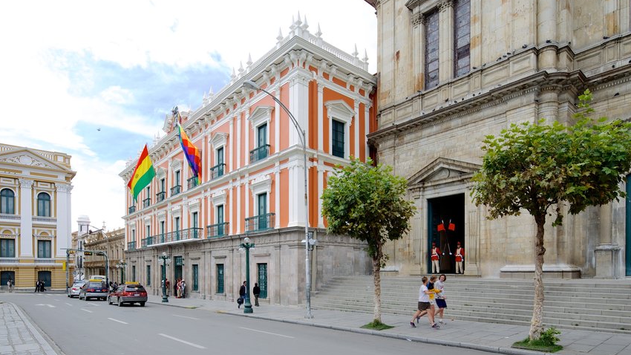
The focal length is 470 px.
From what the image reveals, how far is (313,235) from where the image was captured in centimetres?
2374

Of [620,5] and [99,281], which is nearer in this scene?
[620,5]

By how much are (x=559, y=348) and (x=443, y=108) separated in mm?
14112

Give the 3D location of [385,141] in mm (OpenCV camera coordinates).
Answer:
(3885, -2001, 26383)

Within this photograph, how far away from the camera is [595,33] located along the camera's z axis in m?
20.2

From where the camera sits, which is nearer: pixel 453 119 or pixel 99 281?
pixel 453 119

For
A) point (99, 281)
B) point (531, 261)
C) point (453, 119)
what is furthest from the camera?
point (99, 281)

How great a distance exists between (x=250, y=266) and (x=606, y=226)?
17108mm

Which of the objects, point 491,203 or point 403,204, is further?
point 403,204

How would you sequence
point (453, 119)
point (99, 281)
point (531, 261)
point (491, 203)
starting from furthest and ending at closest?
1. point (99, 281)
2. point (453, 119)
3. point (531, 261)
4. point (491, 203)

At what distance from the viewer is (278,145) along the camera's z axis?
83.9 ft

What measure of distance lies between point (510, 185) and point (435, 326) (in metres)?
5.38

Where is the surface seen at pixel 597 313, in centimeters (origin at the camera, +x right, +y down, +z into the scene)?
(824, 397, 1415)

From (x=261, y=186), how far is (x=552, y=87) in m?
15.2

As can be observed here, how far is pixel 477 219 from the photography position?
70.2ft

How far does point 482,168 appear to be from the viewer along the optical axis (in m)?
12.3

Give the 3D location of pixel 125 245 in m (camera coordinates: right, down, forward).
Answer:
(-23.15, 8.25, 57.30)

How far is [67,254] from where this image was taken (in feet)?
171

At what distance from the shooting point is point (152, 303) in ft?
95.9

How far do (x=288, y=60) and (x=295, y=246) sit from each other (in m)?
9.57

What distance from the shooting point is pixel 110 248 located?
7067 cm

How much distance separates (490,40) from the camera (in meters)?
22.0

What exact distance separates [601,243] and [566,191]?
405 inches
